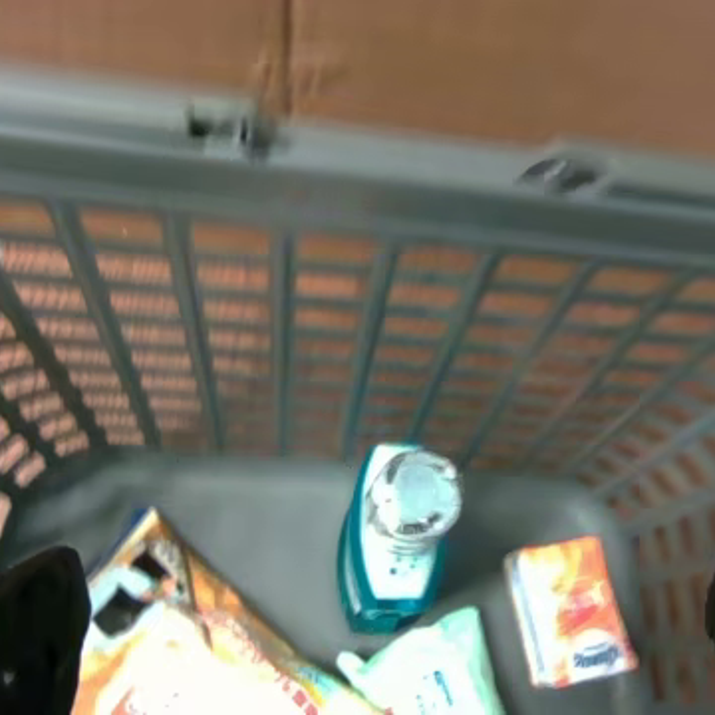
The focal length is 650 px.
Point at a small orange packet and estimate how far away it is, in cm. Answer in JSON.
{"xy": [576, 644], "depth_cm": 35.4}
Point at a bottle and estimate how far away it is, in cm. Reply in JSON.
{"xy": [406, 505], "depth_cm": 27.9}
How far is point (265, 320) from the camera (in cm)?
26.6
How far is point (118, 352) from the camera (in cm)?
28.8
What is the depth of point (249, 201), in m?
0.207
